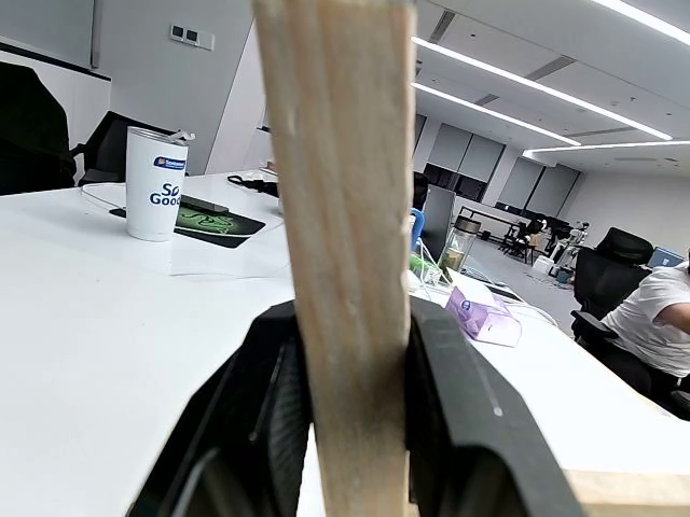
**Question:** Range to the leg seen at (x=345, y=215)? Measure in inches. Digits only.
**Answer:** 2.4

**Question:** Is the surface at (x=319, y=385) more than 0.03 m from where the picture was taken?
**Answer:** yes

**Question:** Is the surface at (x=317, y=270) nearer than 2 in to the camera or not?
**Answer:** no

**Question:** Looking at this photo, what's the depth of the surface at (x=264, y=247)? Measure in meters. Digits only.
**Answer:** 0.698

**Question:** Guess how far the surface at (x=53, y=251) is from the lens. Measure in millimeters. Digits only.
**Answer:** 417

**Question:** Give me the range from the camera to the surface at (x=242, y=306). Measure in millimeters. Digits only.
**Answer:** 435

